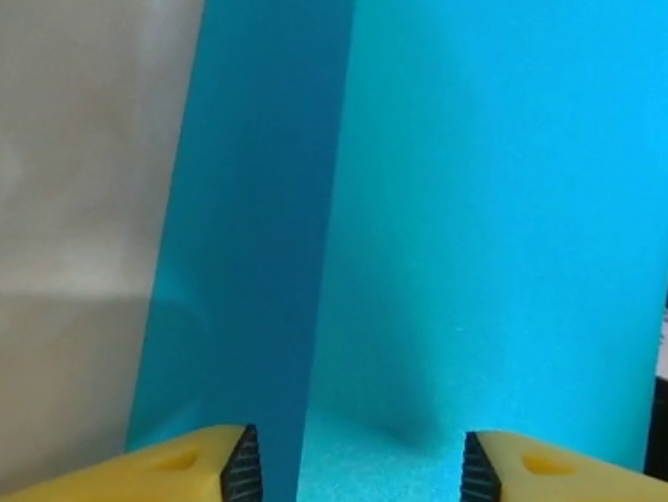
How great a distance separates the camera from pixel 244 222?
102 mm

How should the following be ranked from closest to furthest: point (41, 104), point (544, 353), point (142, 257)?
1. point (41, 104)
2. point (142, 257)
3. point (544, 353)

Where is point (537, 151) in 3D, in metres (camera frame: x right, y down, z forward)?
(0.032, -0.016, 0.107)

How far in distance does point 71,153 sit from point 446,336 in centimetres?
5.8

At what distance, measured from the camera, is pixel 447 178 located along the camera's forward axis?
100mm

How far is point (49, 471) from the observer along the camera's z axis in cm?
8.6

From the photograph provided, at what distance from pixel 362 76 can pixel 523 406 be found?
0.058m

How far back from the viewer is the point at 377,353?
0.323 feet

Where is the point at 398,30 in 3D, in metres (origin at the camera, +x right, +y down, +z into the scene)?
(0.009, -0.030, 0.092)

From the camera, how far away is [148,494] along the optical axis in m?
0.074

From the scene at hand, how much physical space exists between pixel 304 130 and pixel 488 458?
0.176 ft

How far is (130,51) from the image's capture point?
0.244 ft

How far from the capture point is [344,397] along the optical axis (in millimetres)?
97

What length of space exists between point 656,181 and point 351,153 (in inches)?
2.38

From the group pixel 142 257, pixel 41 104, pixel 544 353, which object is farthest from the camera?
pixel 544 353

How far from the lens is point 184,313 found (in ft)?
0.323

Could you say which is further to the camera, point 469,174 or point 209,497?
point 469,174

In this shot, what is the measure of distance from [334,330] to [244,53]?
0.039 metres

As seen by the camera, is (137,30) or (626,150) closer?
(137,30)

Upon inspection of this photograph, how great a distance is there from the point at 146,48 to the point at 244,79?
19 mm

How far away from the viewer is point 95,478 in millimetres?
78

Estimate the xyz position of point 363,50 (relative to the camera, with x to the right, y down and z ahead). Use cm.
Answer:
(0.4, -2.7, 9.1)

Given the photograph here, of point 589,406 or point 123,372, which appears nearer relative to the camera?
point 123,372
